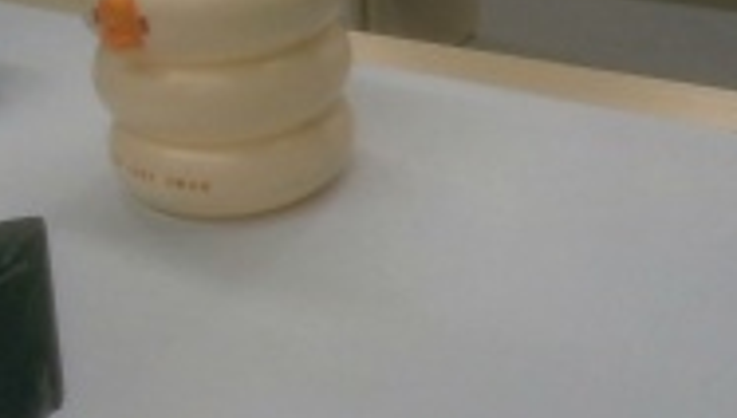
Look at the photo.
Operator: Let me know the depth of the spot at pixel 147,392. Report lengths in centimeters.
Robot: The spot at pixel 147,392 appears at a camera distance of 26 centimeters.
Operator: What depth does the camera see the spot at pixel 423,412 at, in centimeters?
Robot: The spot at pixel 423,412 appears at a camera distance of 25 centimeters.
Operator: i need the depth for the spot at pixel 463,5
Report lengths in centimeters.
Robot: In this image, the depth of the spot at pixel 463,5 is roughly 184 centimeters.
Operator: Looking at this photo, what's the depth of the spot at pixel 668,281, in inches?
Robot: The camera sees the spot at pixel 668,281 at a depth of 12 inches.
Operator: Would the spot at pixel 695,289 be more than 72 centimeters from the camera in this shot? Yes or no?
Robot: No
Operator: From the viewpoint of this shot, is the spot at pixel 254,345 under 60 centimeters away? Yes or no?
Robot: Yes
